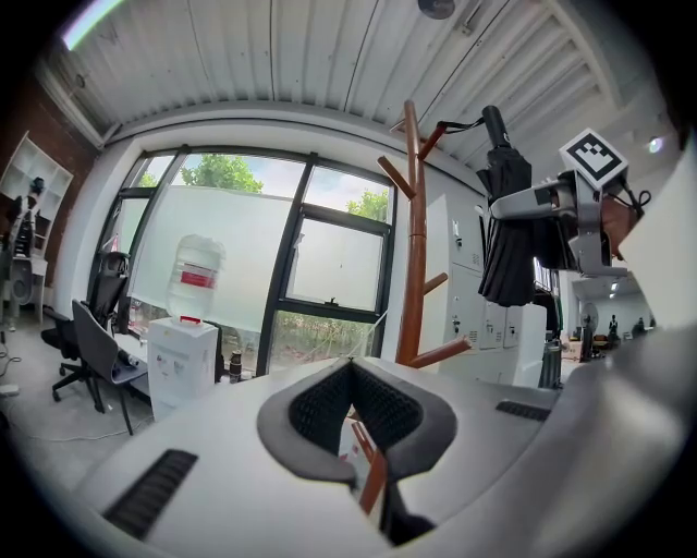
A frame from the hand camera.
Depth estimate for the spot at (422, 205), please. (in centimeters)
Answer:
Estimated at 26.1 centimeters.
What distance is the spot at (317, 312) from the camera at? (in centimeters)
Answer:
Looks like 127.0 centimeters.
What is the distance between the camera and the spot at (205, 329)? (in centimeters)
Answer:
It's about 68.9 centimeters away.
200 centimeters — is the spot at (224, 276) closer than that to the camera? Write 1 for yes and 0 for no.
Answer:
1
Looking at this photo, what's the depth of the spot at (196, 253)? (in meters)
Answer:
Roughly 0.646 meters from the viewpoint.
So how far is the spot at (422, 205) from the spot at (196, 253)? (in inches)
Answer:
The distance is about 38.2 inches.
